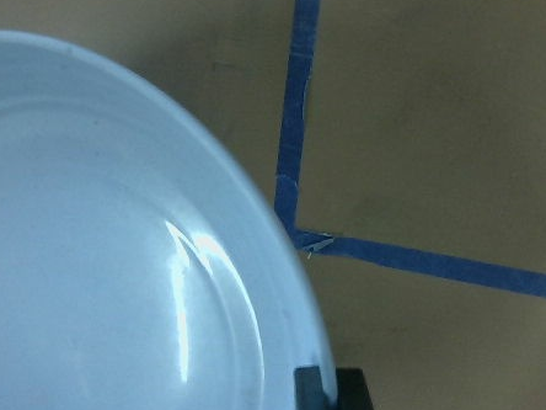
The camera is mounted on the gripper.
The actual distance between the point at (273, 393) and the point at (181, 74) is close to 13.5 centimetres.
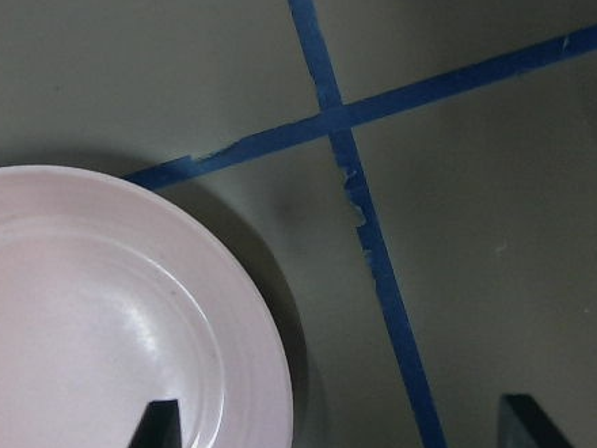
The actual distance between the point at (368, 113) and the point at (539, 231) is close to 8.7 centimetres.
